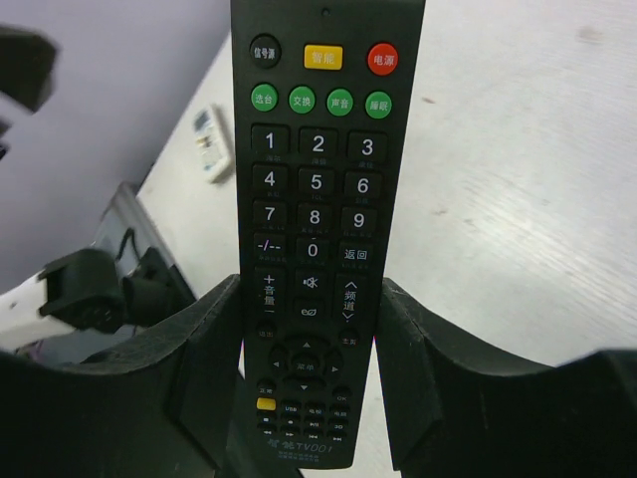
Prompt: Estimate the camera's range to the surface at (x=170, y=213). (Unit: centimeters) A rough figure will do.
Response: 59 centimeters.

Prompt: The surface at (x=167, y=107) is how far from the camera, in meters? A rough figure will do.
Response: 0.68 meters.

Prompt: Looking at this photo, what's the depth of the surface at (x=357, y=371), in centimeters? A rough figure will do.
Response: 14 centimeters.

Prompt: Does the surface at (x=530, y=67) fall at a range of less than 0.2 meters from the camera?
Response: Nope.

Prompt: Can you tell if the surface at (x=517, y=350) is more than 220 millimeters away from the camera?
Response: Yep.

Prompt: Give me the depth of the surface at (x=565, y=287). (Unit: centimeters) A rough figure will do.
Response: 27 centimeters.

